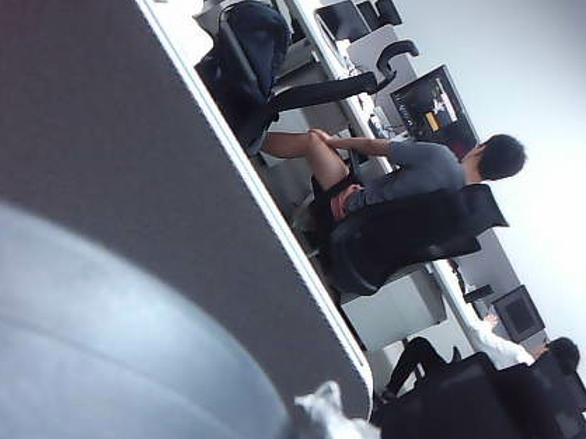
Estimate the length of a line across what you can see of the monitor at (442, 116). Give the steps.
Physical size ≈ 31.9 cm
Edge pixels: (410, 132), (461, 107)
Apparent size = √((461 - 410)² + (132 - 107)²) = 57 px
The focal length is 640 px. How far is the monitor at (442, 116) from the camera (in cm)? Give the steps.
Depth = focal length × physical size / apparent size = 640 × 31.9 / 57 = 358.2 cm
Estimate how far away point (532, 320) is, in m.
3.80
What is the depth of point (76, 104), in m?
0.30
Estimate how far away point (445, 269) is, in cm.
370.3
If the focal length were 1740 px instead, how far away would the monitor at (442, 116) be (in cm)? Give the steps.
Depth = focal length × physical size / apparent size = 1740 × 31.9 / 57 = 973.8 cm
